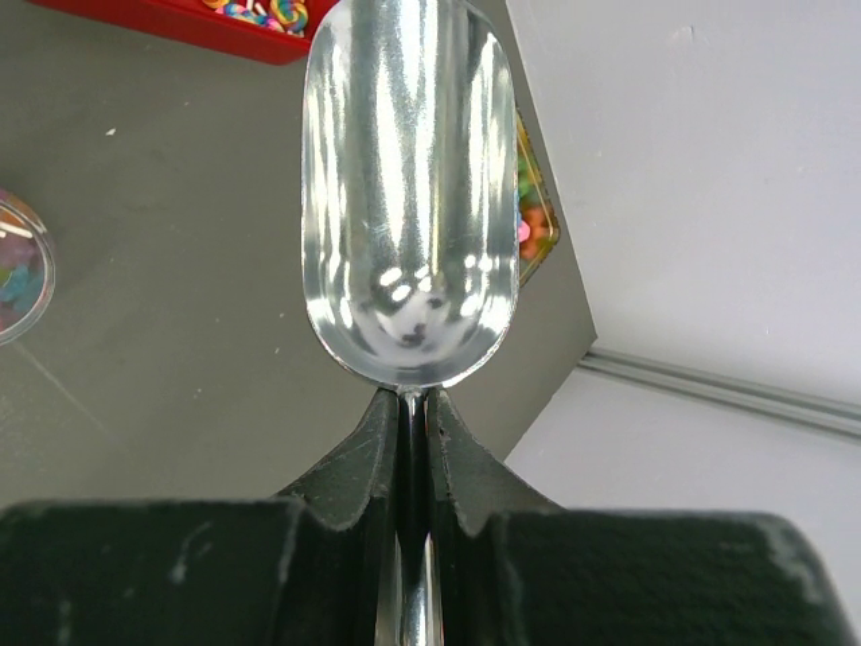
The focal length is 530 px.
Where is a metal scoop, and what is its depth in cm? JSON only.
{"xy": [410, 144], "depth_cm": 10.8}
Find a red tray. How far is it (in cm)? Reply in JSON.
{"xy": [186, 20], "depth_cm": 30.8}
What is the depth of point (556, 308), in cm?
69.1
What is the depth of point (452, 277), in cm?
11.9
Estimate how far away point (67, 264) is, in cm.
31.7
